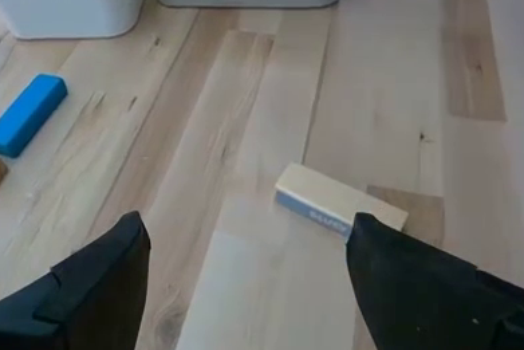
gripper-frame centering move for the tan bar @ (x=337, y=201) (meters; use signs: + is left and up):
(-0.066, -0.054)
